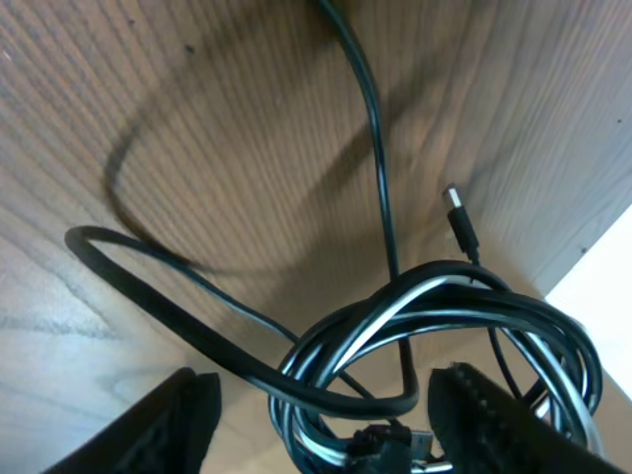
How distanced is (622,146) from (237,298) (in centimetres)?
32.9

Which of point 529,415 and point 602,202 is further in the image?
point 602,202

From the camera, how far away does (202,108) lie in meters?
0.143

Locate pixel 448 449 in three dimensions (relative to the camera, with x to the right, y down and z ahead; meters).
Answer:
(0.027, 0.043, 0.086)

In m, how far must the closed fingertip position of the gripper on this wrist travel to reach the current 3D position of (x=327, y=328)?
0.039

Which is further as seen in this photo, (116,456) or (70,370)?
(70,370)

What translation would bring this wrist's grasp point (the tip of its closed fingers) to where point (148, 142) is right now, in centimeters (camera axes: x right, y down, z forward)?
(-5.7, -6.6, 4.9)

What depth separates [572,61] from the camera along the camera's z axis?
215 mm

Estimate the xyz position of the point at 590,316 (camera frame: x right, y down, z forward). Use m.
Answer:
(0.463, 0.134, 0.708)

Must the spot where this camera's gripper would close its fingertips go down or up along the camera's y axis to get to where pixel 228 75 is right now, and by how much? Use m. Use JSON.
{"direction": "up", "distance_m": 0.086}

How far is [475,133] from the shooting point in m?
0.229

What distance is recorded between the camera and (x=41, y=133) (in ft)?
0.412

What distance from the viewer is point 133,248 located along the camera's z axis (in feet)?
0.599

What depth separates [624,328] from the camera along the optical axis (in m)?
0.643

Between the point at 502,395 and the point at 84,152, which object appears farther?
the point at 84,152

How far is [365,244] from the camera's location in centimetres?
27.8

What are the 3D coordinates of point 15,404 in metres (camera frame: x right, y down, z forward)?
(-0.171, 0.096, 0.243)

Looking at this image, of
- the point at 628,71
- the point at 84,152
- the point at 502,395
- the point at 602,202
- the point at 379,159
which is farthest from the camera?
the point at 602,202

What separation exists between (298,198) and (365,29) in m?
0.084

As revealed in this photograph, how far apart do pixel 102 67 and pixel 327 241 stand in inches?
6.21

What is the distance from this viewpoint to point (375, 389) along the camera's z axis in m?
0.753

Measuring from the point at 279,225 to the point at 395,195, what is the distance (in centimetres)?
7.1

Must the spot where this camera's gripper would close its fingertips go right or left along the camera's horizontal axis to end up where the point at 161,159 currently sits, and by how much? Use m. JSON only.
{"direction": "left", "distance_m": 0.055}

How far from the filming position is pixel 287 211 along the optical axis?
0.692 ft

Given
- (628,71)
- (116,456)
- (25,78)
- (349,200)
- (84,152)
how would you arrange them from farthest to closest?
(628,71) > (349,200) > (84,152) > (25,78) > (116,456)

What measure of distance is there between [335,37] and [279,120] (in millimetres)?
36

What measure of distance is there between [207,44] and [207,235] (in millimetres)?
93
